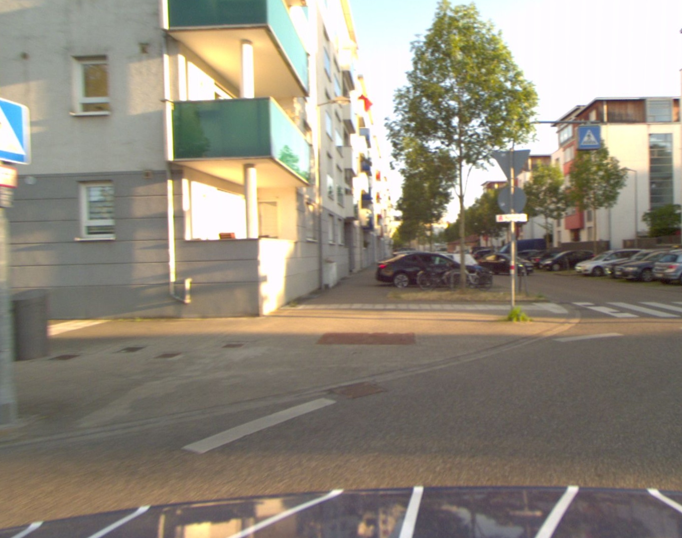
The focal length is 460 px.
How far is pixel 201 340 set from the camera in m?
9.21

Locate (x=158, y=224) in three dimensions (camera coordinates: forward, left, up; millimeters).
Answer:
(11057, 3912, 997)

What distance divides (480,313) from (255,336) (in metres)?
5.81

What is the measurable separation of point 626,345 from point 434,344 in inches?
138

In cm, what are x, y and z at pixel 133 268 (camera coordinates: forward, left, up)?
(1125, 450, 3)

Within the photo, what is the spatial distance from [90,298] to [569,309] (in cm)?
1214

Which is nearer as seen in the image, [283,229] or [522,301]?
[522,301]

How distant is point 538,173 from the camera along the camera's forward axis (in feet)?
119

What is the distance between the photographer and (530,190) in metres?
36.8

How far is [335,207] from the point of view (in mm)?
22615

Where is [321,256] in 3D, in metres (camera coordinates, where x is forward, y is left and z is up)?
(17.82, 0.57, 0.48)

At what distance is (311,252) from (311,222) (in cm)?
139

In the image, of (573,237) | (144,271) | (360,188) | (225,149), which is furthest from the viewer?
(573,237)

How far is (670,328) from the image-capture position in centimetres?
877

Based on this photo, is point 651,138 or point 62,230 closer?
point 62,230

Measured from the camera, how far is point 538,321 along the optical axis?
10.2 meters

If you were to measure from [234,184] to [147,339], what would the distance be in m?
5.00

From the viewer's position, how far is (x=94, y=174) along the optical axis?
11.3 metres

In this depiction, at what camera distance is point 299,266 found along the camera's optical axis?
14788 millimetres

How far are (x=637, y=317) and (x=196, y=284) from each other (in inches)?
418

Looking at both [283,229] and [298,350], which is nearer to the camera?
[298,350]

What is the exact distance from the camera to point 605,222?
3761cm

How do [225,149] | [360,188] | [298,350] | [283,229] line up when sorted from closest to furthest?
[298,350] < [225,149] < [283,229] < [360,188]
